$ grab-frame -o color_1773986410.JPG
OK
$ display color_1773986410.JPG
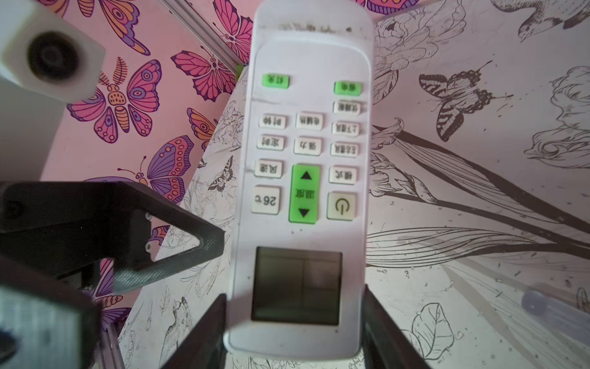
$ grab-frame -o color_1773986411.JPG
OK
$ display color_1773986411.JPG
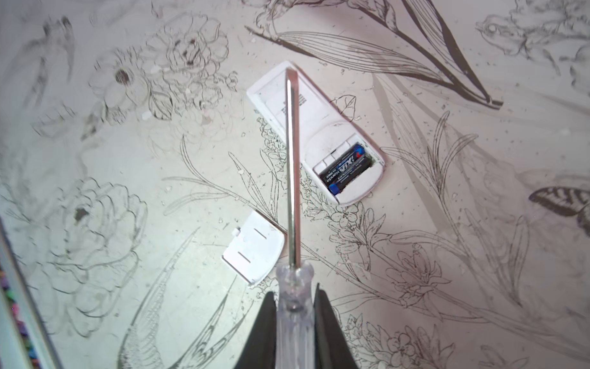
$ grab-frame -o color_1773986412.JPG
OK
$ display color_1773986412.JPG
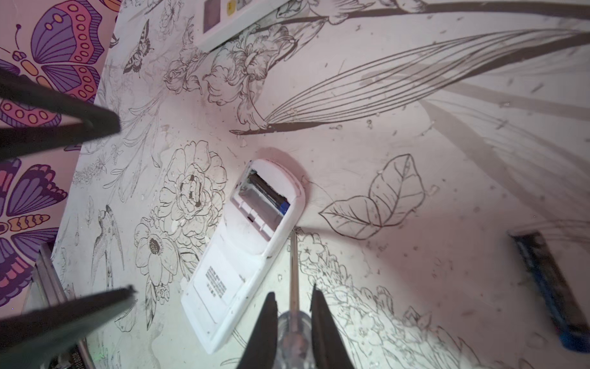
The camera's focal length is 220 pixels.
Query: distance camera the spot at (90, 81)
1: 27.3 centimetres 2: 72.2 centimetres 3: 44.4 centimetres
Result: 3
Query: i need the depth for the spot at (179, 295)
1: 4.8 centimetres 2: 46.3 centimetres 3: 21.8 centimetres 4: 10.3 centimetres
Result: 3
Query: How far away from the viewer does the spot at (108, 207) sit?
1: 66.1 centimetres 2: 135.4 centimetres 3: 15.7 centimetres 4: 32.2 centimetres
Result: 4
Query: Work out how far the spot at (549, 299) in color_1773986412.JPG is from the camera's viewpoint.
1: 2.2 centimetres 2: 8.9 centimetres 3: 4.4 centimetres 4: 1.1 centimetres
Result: 2
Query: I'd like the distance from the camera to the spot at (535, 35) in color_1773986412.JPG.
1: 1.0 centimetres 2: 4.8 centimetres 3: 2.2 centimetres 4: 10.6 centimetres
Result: 4
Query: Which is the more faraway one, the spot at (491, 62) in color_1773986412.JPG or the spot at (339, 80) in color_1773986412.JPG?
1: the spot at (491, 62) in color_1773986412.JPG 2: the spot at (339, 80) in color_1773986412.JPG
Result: 2
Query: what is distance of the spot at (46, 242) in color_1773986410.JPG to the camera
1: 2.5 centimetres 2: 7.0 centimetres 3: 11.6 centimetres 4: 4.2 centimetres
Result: 3
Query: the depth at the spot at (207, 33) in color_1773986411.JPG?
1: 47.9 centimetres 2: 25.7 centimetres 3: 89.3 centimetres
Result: 2
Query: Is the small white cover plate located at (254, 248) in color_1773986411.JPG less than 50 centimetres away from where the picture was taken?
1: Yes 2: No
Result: 1
